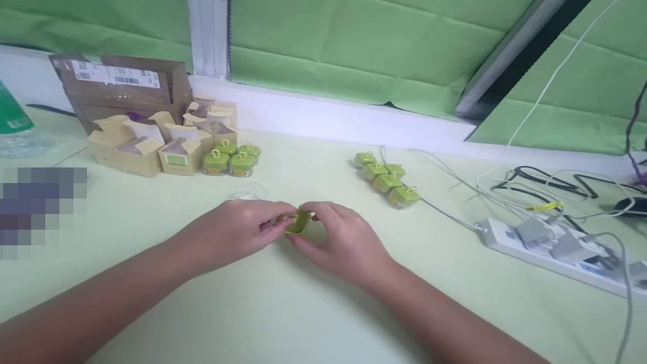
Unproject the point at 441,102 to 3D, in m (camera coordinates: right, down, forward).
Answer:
(0.397, -0.355, 0.750)

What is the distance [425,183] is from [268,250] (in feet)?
1.464

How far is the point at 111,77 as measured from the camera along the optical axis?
1.108ft

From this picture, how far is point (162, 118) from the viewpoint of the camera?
0.375m

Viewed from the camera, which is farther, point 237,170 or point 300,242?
point 237,170

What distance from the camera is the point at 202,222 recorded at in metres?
0.233

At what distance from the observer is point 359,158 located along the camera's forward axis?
55.9 cm

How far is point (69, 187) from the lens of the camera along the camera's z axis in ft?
1.126

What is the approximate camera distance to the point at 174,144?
38.9cm

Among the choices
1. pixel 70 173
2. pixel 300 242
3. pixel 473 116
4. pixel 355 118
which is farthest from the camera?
pixel 473 116

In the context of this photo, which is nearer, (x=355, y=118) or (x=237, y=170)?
(x=237, y=170)

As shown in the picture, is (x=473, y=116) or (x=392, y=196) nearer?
(x=392, y=196)

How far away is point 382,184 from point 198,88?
56.9 cm

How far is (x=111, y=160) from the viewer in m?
0.373

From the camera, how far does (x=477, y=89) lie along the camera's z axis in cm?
66.7

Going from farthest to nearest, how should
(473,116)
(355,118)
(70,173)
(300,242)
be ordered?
(473,116)
(355,118)
(70,173)
(300,242)

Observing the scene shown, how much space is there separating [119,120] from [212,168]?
0.173 meters

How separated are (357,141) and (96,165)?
23.90 inches

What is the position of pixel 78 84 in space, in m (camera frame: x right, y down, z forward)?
(-0.424, -0.221, 0.337)

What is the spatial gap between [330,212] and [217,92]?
53.8 centimetres

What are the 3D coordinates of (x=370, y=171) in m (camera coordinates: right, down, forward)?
(0.105, -0.033, 0.519)

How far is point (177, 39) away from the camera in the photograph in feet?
1.587

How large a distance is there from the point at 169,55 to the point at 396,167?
675 millimetres
